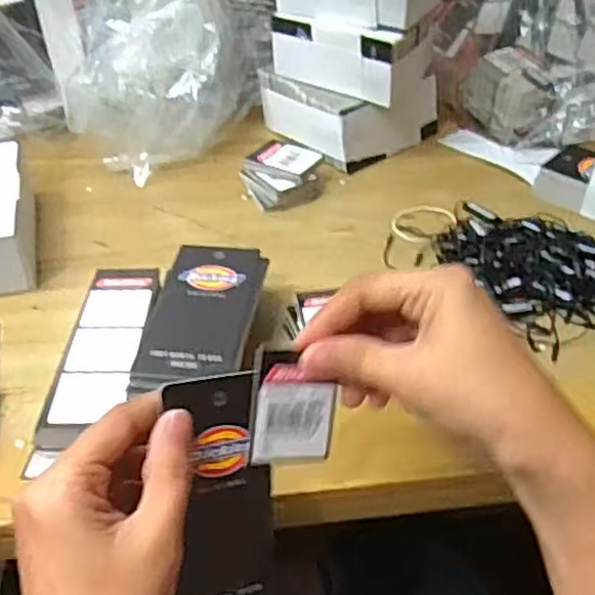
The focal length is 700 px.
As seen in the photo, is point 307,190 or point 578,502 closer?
point 578,502

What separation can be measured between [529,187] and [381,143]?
12.0 centimetres

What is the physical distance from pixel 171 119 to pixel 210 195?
0.066 m

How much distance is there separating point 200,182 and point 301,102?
0.341 ft

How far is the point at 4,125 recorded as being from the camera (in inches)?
20.27

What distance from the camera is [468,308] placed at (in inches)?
10.39

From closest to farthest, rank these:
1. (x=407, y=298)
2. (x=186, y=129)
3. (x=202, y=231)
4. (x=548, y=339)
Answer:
(x=407, y=298), (x=548, y=339), (x=202, y=231), (x=186, y=129)

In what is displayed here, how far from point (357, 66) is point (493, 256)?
188 mm

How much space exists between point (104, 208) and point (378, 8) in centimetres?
24.7

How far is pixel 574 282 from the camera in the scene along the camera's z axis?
42.9 cm

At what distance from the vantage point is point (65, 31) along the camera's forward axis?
23.31 inches

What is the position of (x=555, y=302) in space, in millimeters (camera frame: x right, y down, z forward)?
(157, 3, 424)

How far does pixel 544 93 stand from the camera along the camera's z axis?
544 millimetres

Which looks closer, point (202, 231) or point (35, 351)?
point (35, 351)

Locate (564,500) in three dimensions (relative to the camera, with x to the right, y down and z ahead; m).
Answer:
(0.098, 0.074, 0.253)

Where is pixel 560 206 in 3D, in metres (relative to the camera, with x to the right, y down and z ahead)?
(0.191, -0.066, 0.504)

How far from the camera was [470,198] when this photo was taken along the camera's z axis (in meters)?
0.522

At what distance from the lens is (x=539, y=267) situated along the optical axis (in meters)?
0.432

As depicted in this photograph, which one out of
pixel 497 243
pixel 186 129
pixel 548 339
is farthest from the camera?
pixel 186 129

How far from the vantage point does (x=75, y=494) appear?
0.236m

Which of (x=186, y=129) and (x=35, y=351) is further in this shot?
(x=186, y=129)

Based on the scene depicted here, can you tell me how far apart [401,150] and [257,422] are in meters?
0.354

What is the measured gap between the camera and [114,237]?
19.49 inches
